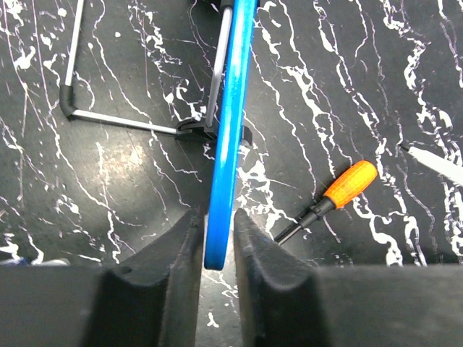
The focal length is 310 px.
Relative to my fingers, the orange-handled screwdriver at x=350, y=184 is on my right.
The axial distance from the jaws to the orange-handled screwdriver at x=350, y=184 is 4.7 inches.
